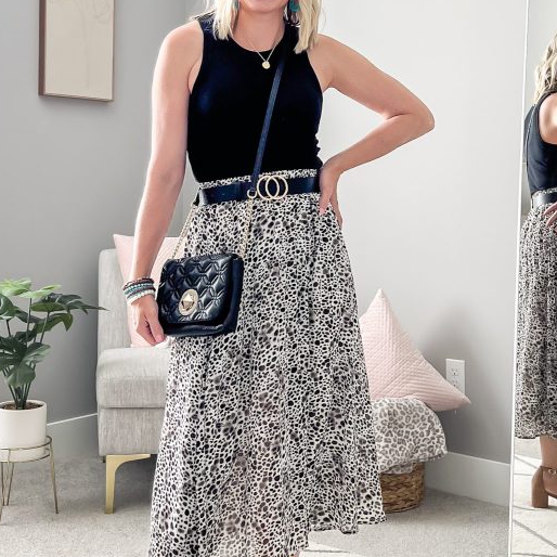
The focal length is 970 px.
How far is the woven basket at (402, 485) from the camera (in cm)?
312.5
